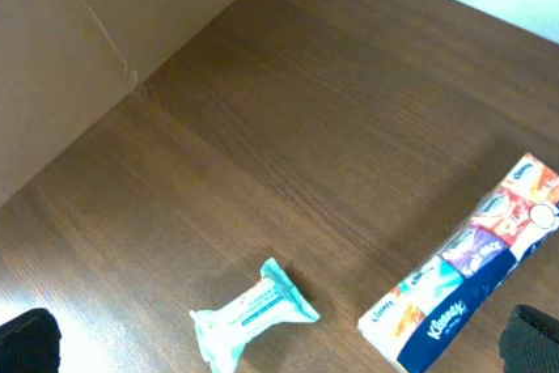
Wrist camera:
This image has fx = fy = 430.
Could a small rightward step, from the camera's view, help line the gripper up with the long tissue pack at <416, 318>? Yes.
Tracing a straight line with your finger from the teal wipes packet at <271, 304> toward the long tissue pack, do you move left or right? Right.
